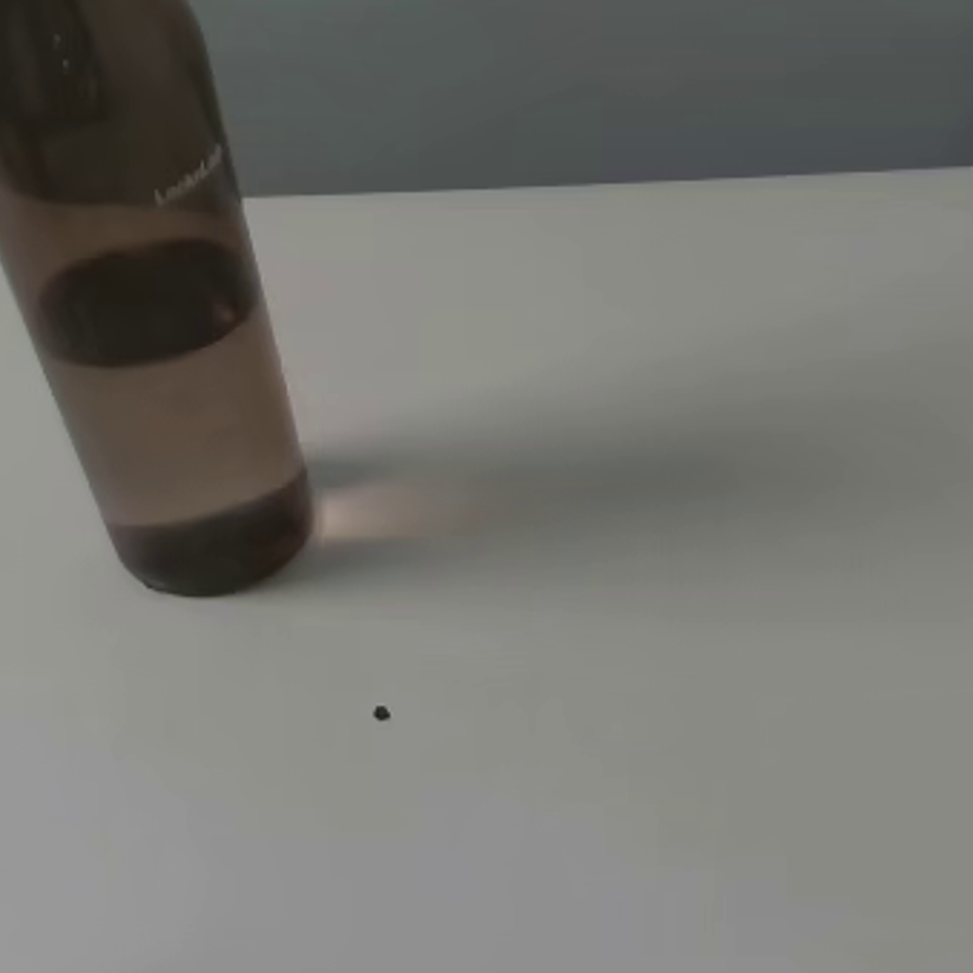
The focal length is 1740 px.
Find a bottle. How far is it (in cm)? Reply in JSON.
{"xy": [70, 84], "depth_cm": 41.4}
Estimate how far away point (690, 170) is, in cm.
85.8
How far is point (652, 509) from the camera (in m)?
0.564
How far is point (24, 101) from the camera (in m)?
0.414
